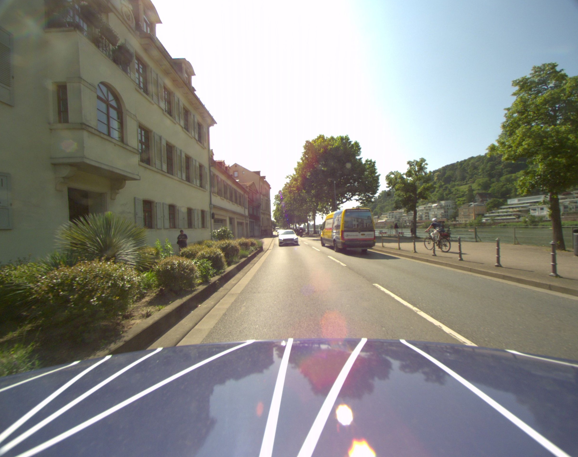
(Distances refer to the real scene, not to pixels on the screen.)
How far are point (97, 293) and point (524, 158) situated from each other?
15172mm

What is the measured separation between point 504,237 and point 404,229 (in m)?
10.8

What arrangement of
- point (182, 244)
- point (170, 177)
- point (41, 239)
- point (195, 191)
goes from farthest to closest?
point (195, 191) > point (170, 177) > point (182, 244) > point (41, 239)

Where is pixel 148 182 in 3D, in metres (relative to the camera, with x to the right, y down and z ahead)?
(-7.20, -2.34, 11.28)

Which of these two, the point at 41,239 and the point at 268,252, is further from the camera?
the point at 268,252

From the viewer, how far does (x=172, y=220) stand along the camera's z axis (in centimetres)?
1376

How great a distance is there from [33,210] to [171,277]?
5.63m

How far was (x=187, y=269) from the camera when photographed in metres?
4.79

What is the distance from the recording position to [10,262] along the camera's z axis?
580cm

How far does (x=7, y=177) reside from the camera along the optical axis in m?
5.79

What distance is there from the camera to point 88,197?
880 cm

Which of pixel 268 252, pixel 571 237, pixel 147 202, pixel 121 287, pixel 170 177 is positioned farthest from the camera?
pixel 268 252

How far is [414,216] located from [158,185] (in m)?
21.8

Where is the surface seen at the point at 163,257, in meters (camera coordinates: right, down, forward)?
(-3.57, 0.84, 6.22)

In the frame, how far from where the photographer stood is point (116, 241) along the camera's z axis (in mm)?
4033

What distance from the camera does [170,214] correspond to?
1342 cm

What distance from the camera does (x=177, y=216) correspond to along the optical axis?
13.9m

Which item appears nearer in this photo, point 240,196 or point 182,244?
point 182,244

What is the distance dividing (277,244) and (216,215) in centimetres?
673

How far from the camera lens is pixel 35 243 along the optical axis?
6.36 metres

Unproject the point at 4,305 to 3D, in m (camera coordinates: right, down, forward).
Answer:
(-3.91, 1.06, 3.03)

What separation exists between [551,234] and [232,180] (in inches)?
1020

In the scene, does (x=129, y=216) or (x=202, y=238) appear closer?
(x=129, y=216)
